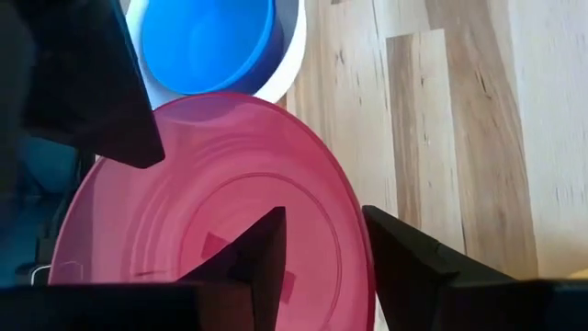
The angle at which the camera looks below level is 70 deg.
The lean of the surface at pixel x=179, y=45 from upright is 27 deg.
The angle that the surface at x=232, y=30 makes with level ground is 6 deg.
